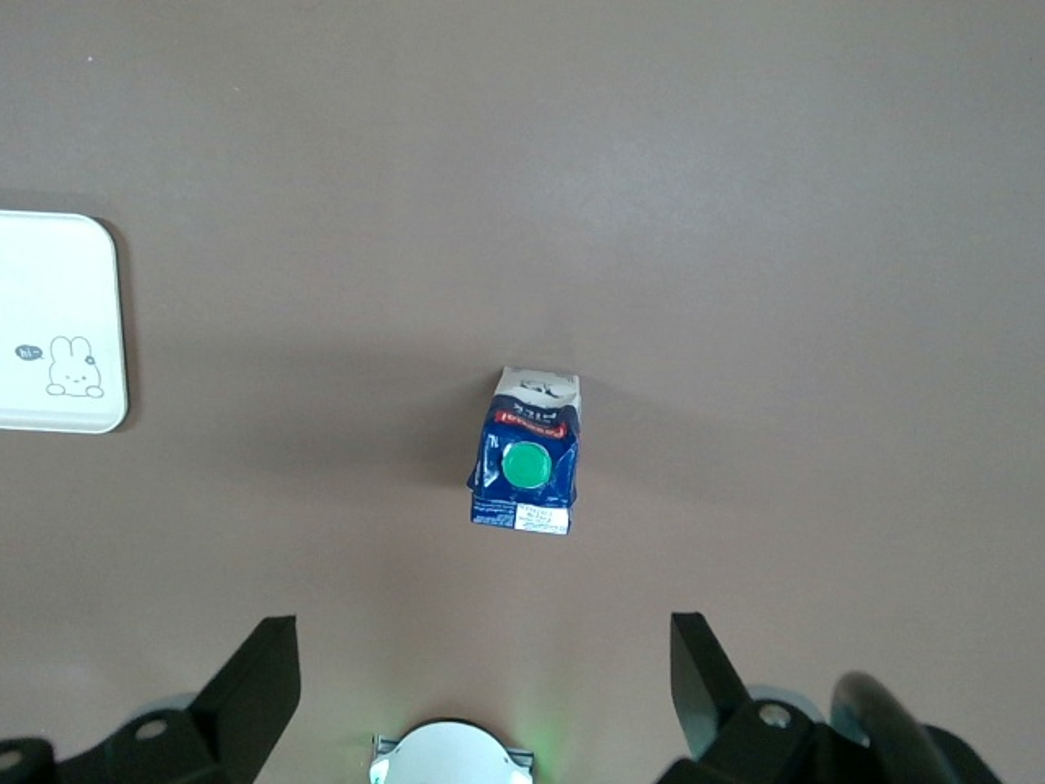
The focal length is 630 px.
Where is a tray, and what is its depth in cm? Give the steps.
Location: (57, 309)
Opposite edges: (64, 214), (64, 432)
Size in pixels = 432 - 214 = 218 px
Actual size ≈ 22.2 cm
Depth = focal length * actual size / size in pixels = 630 * 22.2 / 218 = 64.2 cm
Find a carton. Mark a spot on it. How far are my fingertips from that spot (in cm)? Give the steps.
Where the fingertips would meet: pixel (484, 624), depth ≈ 16.4 cm
Carton: pixel (529, 453), depth ≈ 44.5 cm
Forward = object depth - fingertip depth = 44.5 - 16.4 = 28.1 cm
Right of the fingertips ≈ 1.4 cm
Down from the fingertips ≈ -1.9 cm
Straight-line distance = sqrt(forward^2 + right^2 + down^2) = sqrt(28.1^2 + 1.4^2 + (-1.9)^2) = 28.2 cm
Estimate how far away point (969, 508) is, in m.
0.65
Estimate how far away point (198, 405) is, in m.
0.65
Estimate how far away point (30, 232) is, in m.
0.62
